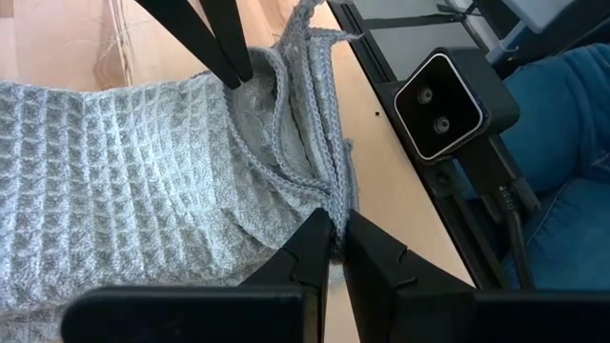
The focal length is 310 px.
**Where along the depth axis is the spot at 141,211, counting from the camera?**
The camera is separated from the spot at 141,211 by 123 millimetres.

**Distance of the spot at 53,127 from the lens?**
The estimated depth of the spot at 53,127 from the camera is 127 millimetres.

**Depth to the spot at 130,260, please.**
The distance from the camera to the spot at 130,260 comes out to 111 millimetres.

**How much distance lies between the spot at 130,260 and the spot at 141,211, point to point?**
The straight-line distance between the spot at 130,260 and the spot at 141,211 is 20 millimetres.

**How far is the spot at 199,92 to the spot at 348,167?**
The real-world distance between the spot at 199,92 and the spot at 348,167 is approximately 71 millimetres.

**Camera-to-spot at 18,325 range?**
In camera coordinates, the spot at 18,325 has a depth of 106 millimetres.

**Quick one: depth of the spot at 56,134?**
From the look of it, the spot at 56,134 is 126 millimetres from the camera.

